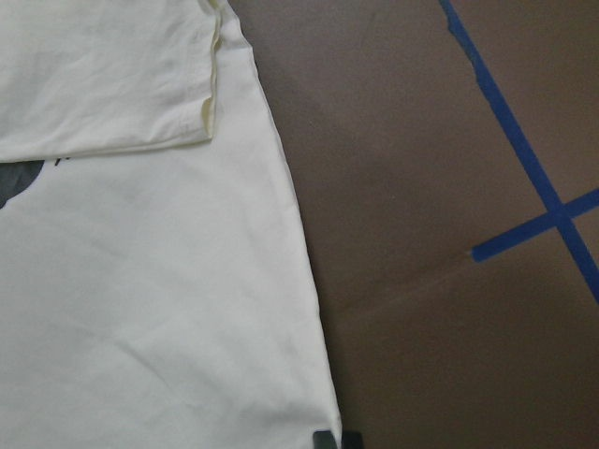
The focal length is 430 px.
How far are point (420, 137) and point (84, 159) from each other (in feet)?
0.772

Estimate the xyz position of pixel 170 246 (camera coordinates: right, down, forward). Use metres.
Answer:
(-0.089, 0.016, 0.297)

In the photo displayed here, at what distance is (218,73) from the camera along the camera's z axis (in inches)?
11.88

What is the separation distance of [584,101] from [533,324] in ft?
0.471

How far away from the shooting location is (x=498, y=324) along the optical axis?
0.873 feet

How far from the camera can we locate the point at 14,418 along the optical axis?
0.296m

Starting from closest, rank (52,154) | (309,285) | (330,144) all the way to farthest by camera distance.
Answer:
(309,285)
(330,144)
(52,154)

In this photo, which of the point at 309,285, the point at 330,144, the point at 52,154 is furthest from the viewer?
the point at 52,154

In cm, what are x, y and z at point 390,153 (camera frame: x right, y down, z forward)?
(5.9, -4.6, 28.4)

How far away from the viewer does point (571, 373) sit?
0.257 m

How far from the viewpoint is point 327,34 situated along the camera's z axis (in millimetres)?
297

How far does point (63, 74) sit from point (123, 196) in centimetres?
10.5

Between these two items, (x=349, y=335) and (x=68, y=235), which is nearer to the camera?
(x=349, y=335)

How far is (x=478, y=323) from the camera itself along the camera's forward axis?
268 millimetres

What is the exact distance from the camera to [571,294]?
10.31 inches

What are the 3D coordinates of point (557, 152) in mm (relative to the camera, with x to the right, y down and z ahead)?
(161, -44, 271)

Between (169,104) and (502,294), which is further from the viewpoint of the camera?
(169,104)

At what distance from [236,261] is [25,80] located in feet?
0.697

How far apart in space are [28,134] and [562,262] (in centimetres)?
37.5

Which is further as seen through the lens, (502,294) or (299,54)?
(299,54)

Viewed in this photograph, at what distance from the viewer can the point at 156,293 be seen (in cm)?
29.5

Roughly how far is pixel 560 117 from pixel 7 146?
0.384 meters

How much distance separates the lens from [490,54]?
28.2cm
